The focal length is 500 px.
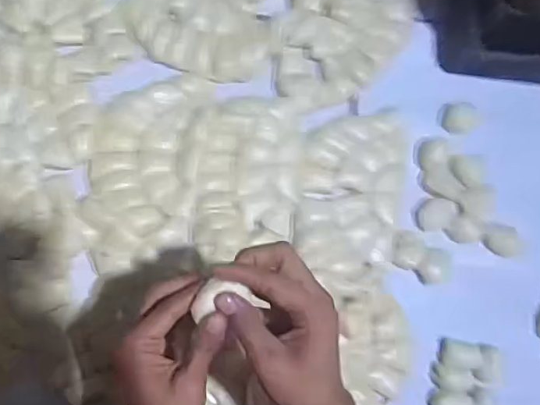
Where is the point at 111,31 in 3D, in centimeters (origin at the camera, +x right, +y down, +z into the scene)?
(-18.3, -19.1, 58.3)

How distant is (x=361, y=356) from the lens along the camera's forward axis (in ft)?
1.896

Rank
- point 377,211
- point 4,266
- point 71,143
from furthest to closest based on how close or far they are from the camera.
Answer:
point 377,211, point 71,143, point 4,266

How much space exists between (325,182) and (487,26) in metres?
0.236

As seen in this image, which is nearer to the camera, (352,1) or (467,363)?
(467,363)

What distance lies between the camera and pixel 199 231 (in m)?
0.563

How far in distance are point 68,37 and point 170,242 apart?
0.263 metres

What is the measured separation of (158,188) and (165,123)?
75mm

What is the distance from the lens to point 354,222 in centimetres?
60.3

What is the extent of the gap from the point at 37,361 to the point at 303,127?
1.310ft

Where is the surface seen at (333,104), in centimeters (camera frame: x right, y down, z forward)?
(6.9, -11.1, 64.4)

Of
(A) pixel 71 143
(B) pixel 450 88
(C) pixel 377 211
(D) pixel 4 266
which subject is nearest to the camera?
(D) pixel 4 266

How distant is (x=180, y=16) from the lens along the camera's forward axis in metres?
0.610

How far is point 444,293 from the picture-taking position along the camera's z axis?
0.619 m

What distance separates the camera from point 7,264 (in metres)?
0.491

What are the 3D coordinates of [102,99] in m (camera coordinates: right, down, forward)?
(-0.191, -0.115, 0.568)

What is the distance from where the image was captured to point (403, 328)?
58.8 cm

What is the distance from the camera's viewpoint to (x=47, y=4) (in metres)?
0.581

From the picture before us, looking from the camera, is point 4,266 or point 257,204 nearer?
point 4,266

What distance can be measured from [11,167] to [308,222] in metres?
0.337

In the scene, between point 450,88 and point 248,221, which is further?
point 450,88

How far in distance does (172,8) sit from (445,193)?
15.11 inches

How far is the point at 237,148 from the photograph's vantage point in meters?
0.590
